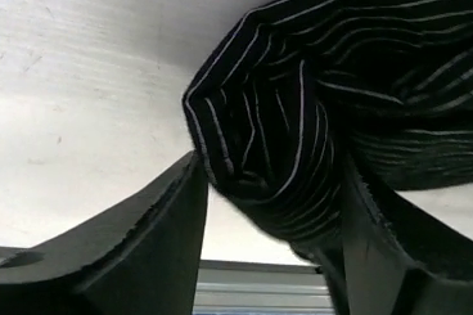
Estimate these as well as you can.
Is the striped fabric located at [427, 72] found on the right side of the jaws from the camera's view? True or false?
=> True.
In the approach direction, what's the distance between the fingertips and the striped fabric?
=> About 18 mm, forward only.
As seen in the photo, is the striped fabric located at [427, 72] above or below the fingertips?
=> In the photo, the striped fabric located at [427, 72] is above the fingertips.
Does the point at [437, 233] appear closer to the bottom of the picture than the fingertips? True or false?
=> True.
